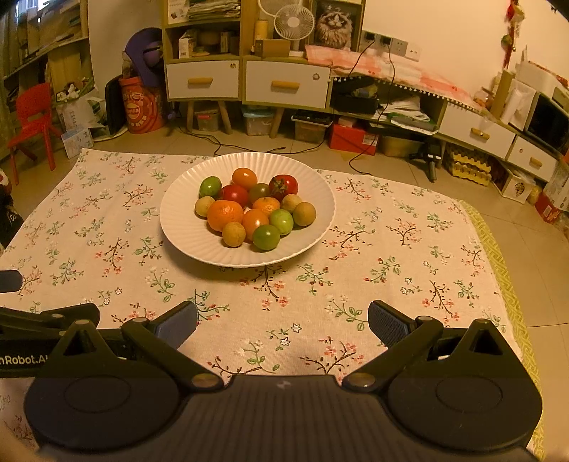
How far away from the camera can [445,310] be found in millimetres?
255

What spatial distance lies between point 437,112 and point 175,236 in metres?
1.240

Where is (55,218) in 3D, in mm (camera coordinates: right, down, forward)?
(-385, -39, 324)

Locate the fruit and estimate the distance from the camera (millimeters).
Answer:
[254,213], 294 millimeters

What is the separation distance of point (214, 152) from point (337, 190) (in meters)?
0.886

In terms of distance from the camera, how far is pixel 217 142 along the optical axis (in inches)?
46.92

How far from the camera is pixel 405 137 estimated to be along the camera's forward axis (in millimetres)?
1119

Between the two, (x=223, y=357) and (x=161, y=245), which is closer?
(x=223, y=357)

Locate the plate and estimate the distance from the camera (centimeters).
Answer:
(185, 231), 28.5 centimeters

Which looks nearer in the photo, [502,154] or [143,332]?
[143,332]

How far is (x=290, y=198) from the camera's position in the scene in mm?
310

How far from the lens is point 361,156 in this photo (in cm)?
118.1

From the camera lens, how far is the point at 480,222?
15.18 inches

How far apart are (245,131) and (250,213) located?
1.124m

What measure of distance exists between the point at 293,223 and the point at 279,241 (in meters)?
0.025

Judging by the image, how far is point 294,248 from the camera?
0.266 meters

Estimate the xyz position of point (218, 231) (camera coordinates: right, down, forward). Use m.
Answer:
(-0.076, -0.013, 0.308)

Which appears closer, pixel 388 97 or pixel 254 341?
pixel 254 341

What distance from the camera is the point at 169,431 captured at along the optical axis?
3.7 centimetres
